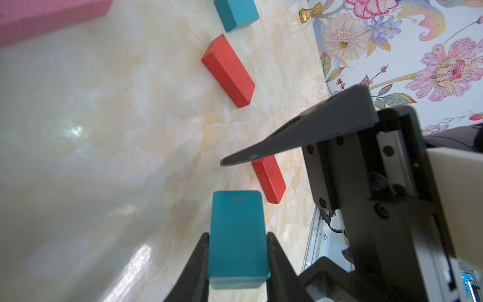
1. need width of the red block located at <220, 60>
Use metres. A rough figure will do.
0.03
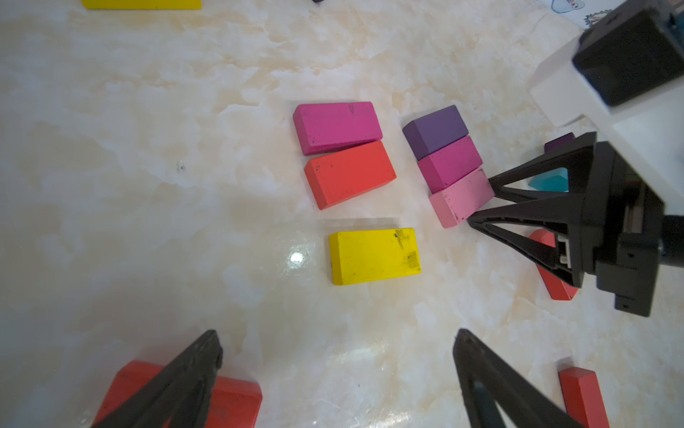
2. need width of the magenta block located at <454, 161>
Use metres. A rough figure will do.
0.03
